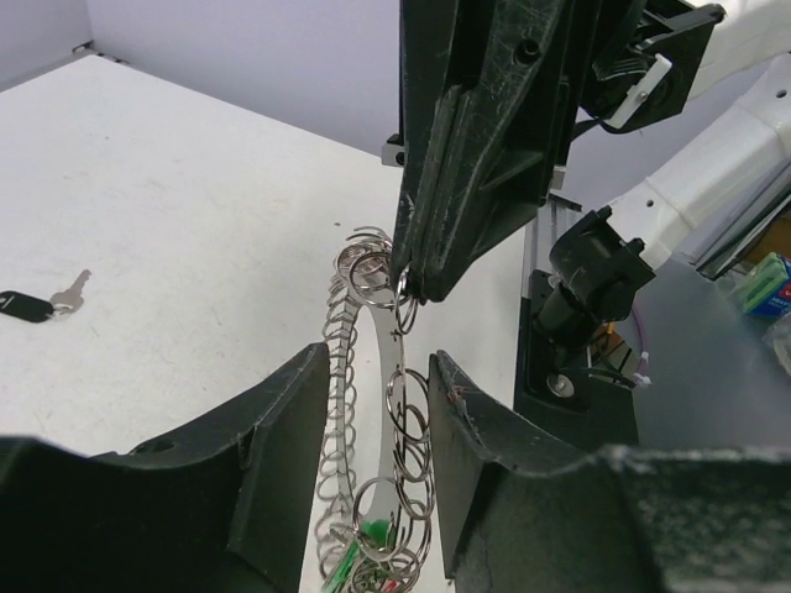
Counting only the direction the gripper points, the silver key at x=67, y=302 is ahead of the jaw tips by 183 millimeters.
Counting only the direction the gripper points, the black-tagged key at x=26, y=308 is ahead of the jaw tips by 167 millimeters.
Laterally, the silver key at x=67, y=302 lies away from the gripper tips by 285 millimeters left.
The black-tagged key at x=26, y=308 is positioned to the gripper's left.
